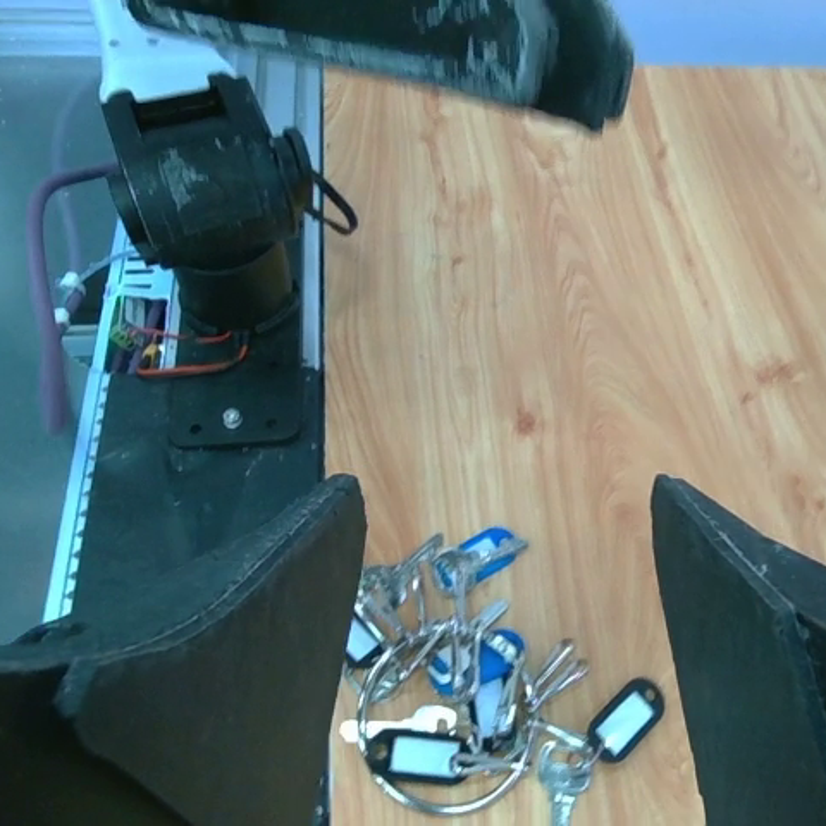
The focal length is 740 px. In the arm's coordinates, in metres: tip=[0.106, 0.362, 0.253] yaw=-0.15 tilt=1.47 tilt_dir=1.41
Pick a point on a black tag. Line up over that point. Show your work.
Black tag: pixel (630, 715)
Going straight down, the gripper lands at: (442, 725)
Error right in the picture: about 0.089 m
Error up in the picture: about 0.005 m
Picture right, in the arm's axes = (cos(yaw), sin(yaw)) = (cos(-0.15), sin(-0.15)) = (0.989, -0.149)
Picture up, in the arm's axes = (-sin(yaw), cos(yaw)) = (0.149, 0.989)
Move = error right * picture right + error up * picture up = 0.089 * (0.989, -0.149) + 0.005 * (0.149, 0.989) = (0.089, -0.008) m
New position = tip + move = (0.106, 0.362) + (0.089, -0.008) = (0.195, 0.354) m
Distance to move = sqrt(0.089^2 + (-0.008)^2) = 0.089 m
Lined up to begin with (within 0.02 m)? 0.089 >= 0.02, so no
